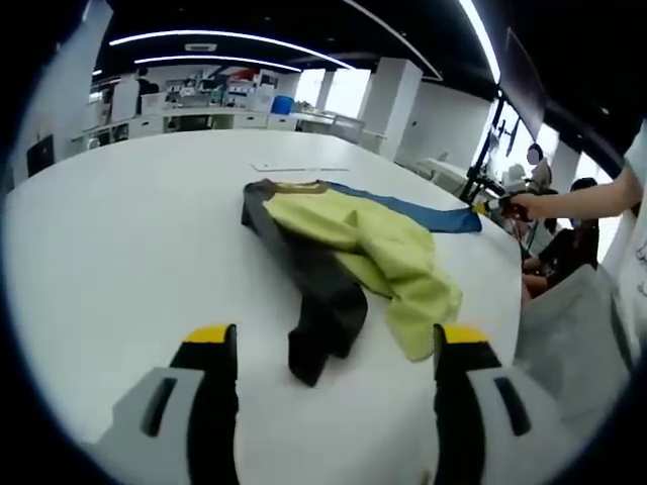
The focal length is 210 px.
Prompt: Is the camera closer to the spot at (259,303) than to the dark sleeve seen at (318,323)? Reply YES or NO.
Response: NO

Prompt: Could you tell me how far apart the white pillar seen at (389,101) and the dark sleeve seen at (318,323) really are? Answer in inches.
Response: About 191.7 in

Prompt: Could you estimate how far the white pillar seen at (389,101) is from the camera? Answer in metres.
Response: About 3.807 m

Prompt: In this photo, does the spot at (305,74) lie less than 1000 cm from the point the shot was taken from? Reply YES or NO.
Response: YES

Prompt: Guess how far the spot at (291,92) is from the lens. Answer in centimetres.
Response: About 626.2 cm

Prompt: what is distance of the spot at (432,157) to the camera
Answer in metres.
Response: About 4.616 m

